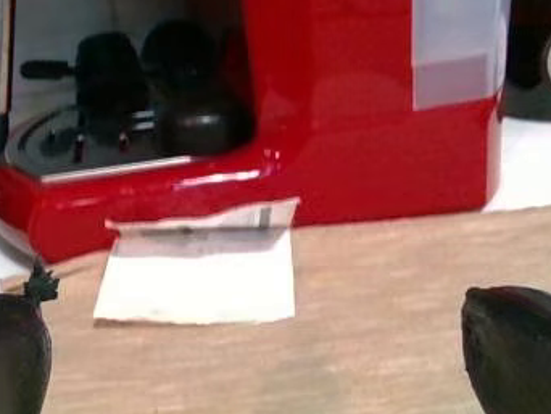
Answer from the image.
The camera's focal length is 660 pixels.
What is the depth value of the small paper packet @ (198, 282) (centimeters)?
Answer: 26.0cm.
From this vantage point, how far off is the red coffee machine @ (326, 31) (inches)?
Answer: It's roughly 10.9in from the lens.
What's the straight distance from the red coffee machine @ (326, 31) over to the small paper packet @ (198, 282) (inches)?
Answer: Roughly 4.6in in a straight line.
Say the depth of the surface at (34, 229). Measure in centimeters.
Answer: The depth is 28.1cm.
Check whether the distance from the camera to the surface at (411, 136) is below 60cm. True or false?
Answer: True
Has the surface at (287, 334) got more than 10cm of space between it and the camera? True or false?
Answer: True
